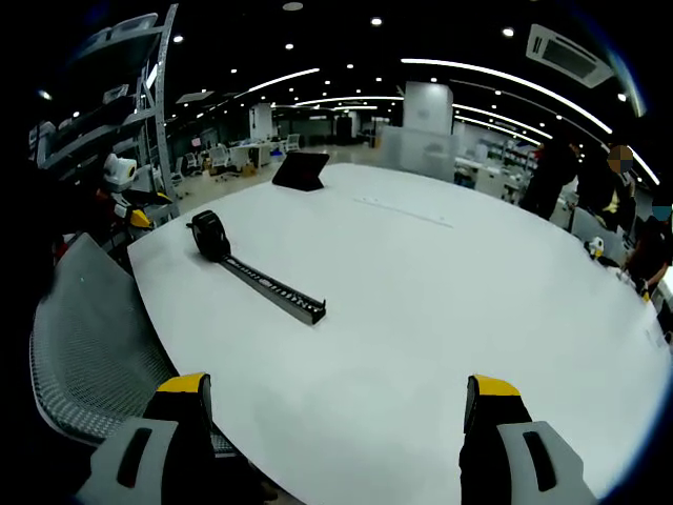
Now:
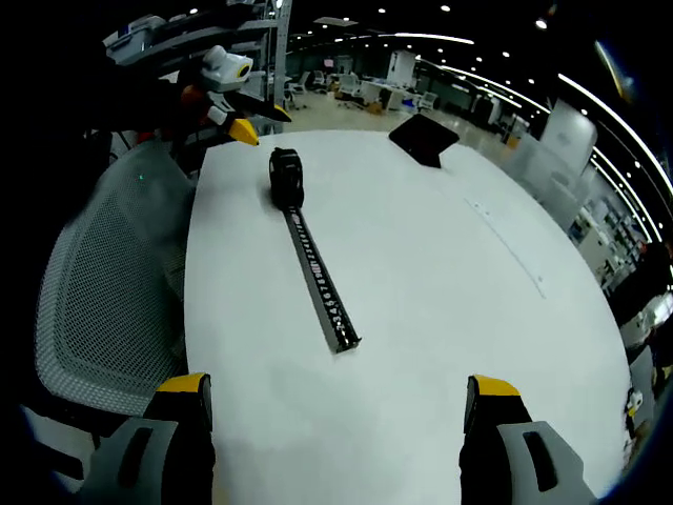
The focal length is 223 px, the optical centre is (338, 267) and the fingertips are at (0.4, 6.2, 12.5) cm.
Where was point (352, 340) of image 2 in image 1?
[319, 307]
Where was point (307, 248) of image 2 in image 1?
[251, 274]
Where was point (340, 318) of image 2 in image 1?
[301, 300]
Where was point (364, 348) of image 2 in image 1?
[331, 312]
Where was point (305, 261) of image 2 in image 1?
[254, 283]
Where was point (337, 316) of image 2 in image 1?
[298, 300]
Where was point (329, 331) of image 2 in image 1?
[299, 313]
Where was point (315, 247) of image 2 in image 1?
[257, 271]
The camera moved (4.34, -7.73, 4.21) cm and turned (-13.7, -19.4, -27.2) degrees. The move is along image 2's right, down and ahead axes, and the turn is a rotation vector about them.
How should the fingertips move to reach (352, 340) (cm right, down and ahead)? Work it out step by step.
Same point in image 1: (319, 307)
Lens distortion: small
With the camera's turn undone = (319, 307) rotated by (13.7, 19.4, 27.2) degrees = (389, 260)
Disparity in y = 260 - 340 = -80 px
Pixels from centre = 260 - 267 = -7 px
Depth = (focal length · move down - pixels from centre · move ahead) / disparity = (223 · (-7.73) - (-7) · 4.21) / (-80) = (-1723.79 - (-29.47)) / (-80) = -1694.32 / (-80) = 21.2 cm
Right of the camera ≈ 1.4 cm
Down from the camera ≈ 7.2 cm
From the fingertips = (right, down, depth) - fingertips = (1.4, 7.2, 21.2) - (0.4, 6.2, 12.5) = (1.0, 1.0, 8.7) cm
Between the fingers? no
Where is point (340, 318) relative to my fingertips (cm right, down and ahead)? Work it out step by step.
Same point in image 1: (301, 300)
Lens distortion: small
With the camera's turn undone = (301, 300) rotated by (13.7, 19.4, 27.2) degrees = (376, 245)
Disparity in y = 245 - 318 = -73 px
Pixels from centre = 245 - 267 = -22 px
Depth = (focal length · move down - pixels from centre · move ahead) / disparity = (223 · (-7.73) - (-22) · 4.21) / (-73) = (-1723.79 - (-92.62)) / (-73) = -1631.17 / (-73) = 22.3 cm
Right of the camera = (x - centre x) · depth / focal length = (340 - 338) · 22.3 / 223 = 0.2 cm
Down from the camera = (y - centre y) · depth / focal length = (318 - 267) · 22.3 / 223 = 5.1 cm
From the fingertips = (right, down, depth) - fingertips = (0.2, 5.1, 22.3) - (0.4, 6.2, 12.5) = (-0.2, -1.1, 9.8) cm
Between the fingers? no
